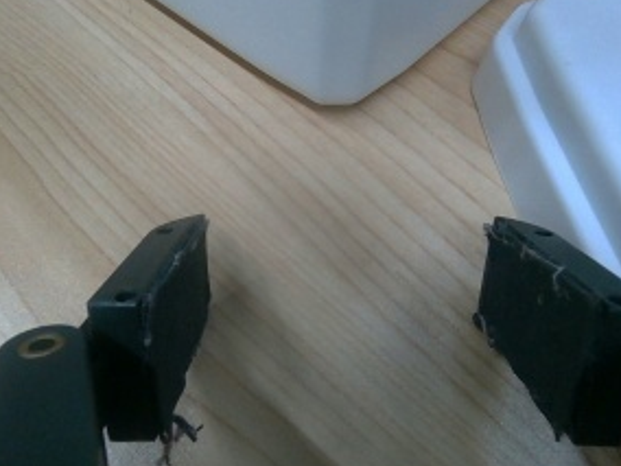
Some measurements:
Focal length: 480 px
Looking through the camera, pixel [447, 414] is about 0.10 meters away.
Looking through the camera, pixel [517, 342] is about 0.08 meters away.
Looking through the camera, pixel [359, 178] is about 0.13 meters away.
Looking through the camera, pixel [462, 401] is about 0.10 meters away.
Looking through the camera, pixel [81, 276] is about 0.11 meters away.
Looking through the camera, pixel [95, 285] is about 0.11 meters away.
